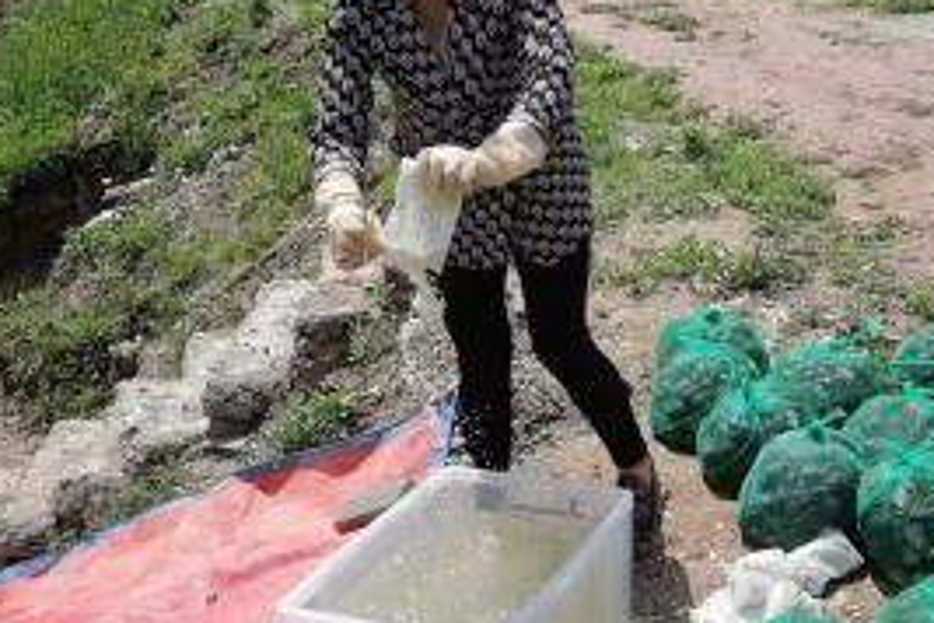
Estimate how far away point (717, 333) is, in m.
4.26
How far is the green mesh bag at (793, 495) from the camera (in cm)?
352.3
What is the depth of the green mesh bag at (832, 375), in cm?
391.0
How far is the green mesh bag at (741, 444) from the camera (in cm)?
384.0
